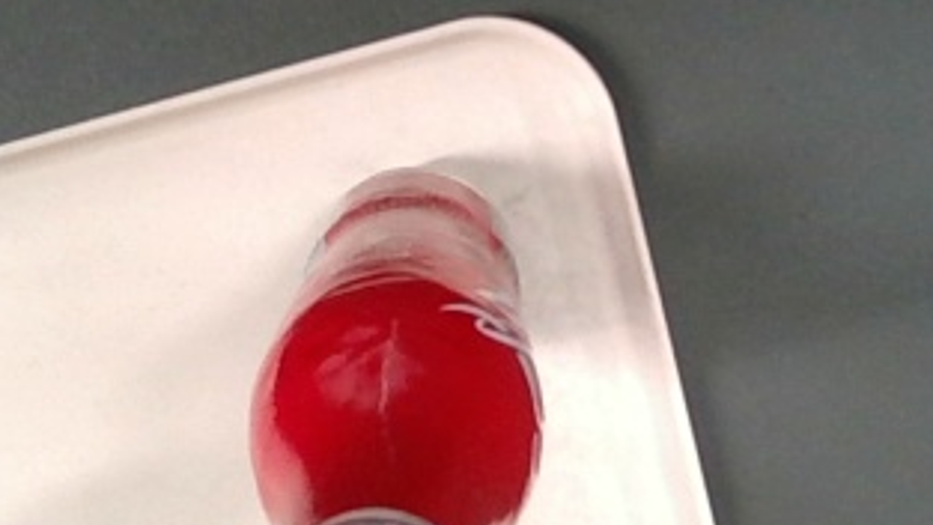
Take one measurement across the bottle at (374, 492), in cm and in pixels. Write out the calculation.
Real span: about 4.0 cm
Endpoints: (260, 492), (526, 492)
Apparent span = 526 - 260 = 266 px
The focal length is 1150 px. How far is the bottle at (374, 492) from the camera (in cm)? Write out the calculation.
Depth = focal length * real span / apparent span = 1150 * 4.0 / 266 = 17.3 cm
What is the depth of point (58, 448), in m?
0.321
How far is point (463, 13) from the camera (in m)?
0.293
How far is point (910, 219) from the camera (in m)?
0.294
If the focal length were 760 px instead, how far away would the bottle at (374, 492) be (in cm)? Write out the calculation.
Depth = focal length * real span / apparent span = 760 * 4.0 / 266 = 11.4 cm
